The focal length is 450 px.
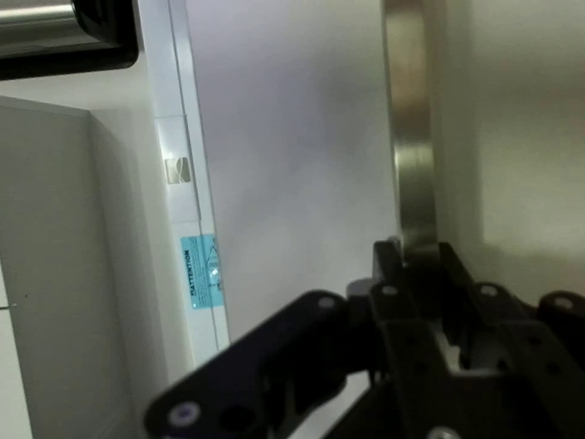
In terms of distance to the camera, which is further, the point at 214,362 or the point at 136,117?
the point at 136,117

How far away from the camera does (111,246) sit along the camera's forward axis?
3.422 feet

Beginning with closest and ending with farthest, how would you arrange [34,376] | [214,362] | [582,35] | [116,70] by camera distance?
[214,362] < [582,35] < [34,376] < [116,70]

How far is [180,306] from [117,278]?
15.5 centimetres

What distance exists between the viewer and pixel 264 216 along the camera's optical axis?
0.604ft

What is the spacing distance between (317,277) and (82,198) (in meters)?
0.885

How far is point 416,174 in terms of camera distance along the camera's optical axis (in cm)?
14.4

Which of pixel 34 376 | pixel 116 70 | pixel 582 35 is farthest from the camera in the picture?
pixel 116 70

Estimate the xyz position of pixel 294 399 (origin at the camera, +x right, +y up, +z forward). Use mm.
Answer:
(0, -43, 107)

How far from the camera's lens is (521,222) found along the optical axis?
166 millimetres

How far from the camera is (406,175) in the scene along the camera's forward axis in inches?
5.68

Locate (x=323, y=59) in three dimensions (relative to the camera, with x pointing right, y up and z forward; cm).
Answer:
(1.2, 6.1, 17.1)

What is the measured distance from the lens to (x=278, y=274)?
0.187m

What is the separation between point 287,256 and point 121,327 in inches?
39.52

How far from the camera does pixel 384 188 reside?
0.174 metres

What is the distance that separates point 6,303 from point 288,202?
2.341 feet

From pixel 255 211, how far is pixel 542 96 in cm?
11.8

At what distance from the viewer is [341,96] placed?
0.172m

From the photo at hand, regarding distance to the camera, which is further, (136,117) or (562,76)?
(136,117)

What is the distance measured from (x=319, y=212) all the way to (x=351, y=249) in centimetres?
2.0

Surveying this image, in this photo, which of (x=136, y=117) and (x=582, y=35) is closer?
(x=582, y=35)

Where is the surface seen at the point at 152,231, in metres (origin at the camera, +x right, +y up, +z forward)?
(-0.313, -0.028, 1.036)

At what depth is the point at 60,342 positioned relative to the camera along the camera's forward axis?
0.851 m
